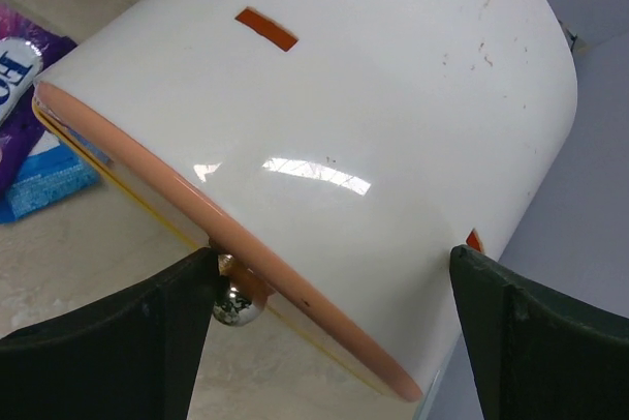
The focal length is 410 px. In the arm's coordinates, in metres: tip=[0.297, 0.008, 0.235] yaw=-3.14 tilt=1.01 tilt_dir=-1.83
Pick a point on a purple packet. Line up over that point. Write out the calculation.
Purple packet: at (30, 49)
Spot straight below the gripper: (333, 253)
Gap right in the image ≈ -0.149 m
Gap up in the image ≈ 0.136 m
Image right, in the arm's axes = (cos(yaw), sin(yaw)) = (cos(-3.14), sin(-3.14)) = (-1.000, -0.002)
Image up, in the arm's axes = (-sin(yaw), cos(yaw)) = (0.002, -1.000)
Move = gap right × image right + gap up × image up = -0.149 × (-1.000, -0.002) + 0.136 × (0.002, -1.000) = (0.149, -0.136) m
New position = tip + move = (0.297, 0.008) + (0.149, -0.136) = (0.446, -0.128) m
Length of the move = √(0.149² + (-0.136)²) = 0.202 m
Lined up already (within 0.02 m)? 0.202 ≥ 0.02, so no
